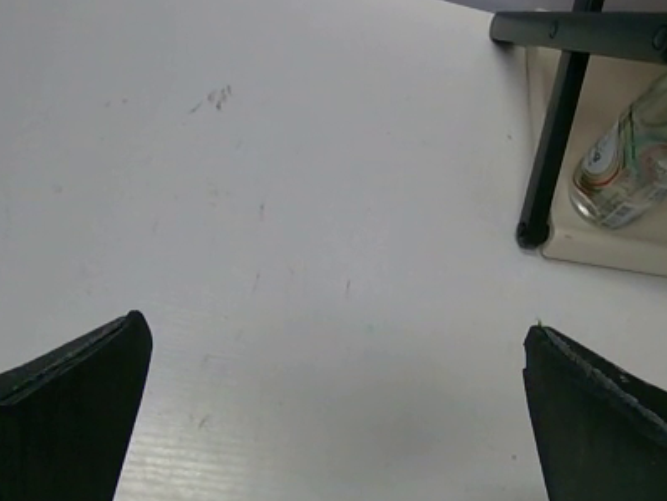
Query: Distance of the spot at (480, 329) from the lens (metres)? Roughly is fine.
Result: 0.48
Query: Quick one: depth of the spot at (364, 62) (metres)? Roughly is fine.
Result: 0.57
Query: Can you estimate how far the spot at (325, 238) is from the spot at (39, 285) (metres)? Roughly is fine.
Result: 0.20
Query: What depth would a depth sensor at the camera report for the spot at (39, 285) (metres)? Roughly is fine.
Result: 0.44
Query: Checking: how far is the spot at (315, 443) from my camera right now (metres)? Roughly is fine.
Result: 0.42
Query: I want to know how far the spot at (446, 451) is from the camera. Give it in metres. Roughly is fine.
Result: 0.43
